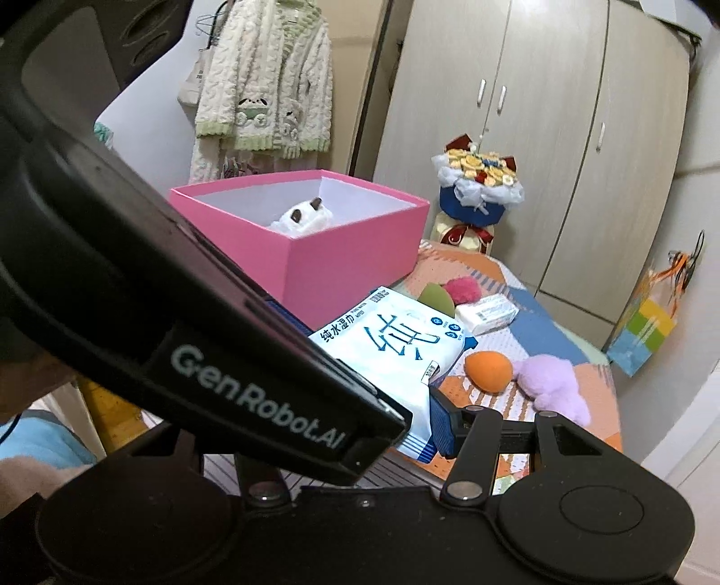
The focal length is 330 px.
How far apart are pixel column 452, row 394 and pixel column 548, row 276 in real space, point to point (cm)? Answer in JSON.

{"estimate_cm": 94.9}

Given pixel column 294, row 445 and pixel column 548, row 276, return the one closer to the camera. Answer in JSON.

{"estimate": "pixel column 294, row 445"}

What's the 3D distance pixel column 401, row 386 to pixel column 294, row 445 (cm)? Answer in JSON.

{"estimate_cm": 7.3}

